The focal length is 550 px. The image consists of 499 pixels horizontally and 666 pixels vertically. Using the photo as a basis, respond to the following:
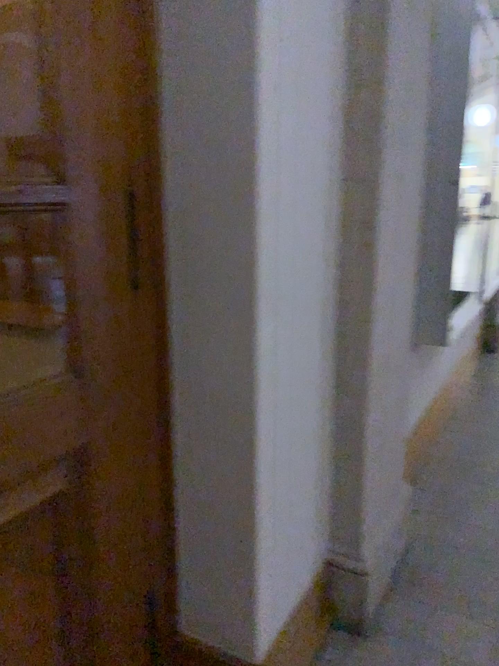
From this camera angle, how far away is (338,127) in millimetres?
1507

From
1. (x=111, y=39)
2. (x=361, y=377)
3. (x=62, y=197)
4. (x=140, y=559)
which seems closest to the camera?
(x=62, y=197)

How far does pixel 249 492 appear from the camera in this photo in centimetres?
137

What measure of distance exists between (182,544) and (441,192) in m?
1.94

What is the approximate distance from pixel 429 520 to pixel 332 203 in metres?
1.60

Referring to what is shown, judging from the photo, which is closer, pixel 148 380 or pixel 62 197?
pixel 62 197

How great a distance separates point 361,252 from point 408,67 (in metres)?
0.79

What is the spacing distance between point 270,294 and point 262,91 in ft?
1.51

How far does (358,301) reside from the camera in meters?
1.65

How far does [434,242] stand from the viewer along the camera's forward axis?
2.60 metres

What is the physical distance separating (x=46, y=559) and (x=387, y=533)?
1570mm

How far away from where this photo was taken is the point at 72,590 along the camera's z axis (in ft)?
4.00

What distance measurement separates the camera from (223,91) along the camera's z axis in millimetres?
1154

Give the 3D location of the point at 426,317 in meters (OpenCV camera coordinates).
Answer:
(0.88, -0.04, 2.73)

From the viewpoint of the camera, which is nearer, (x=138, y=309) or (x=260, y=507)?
(x=138, y=309)

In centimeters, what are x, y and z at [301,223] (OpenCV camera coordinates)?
(13, -25, 137)

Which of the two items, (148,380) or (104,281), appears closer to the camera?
(104,281)

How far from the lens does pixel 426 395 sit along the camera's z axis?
3.77 m

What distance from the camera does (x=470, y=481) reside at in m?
2.81

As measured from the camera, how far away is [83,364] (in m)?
1.17

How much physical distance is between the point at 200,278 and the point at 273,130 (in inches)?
14.7

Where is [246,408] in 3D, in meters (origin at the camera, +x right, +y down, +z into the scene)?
(0.00, 0.20, 1.32)

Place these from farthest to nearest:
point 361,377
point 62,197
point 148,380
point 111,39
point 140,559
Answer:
1. point 361,377
2. point 140,559
3. point 148,380
4. point 111,39
5. point 62,197
